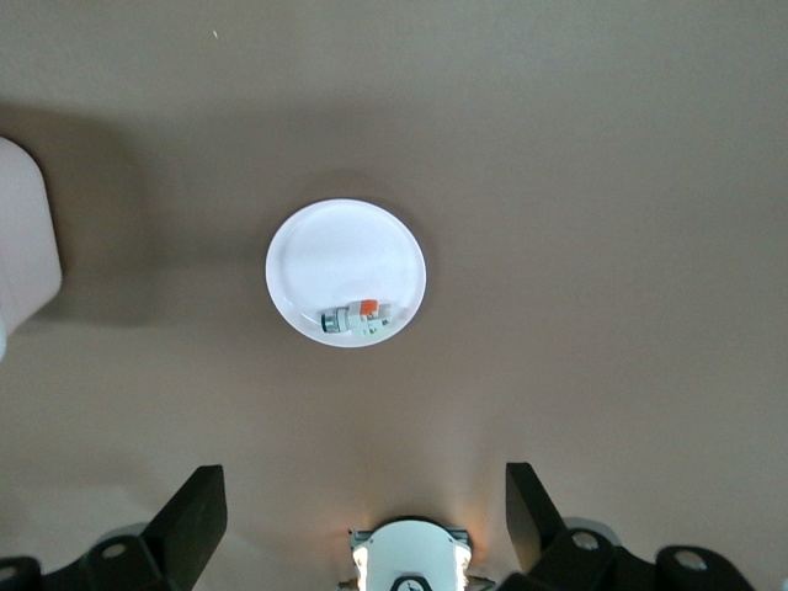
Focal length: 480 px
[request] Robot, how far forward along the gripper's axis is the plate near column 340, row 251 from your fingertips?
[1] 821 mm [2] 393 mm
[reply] [2]
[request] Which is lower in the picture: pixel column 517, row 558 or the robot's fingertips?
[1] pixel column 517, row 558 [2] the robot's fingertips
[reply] [1]
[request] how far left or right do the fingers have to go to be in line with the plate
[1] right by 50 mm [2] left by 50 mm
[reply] [2]
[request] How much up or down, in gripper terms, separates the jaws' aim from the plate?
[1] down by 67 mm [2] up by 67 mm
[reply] [2]
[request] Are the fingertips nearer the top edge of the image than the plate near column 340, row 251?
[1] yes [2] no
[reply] [2]
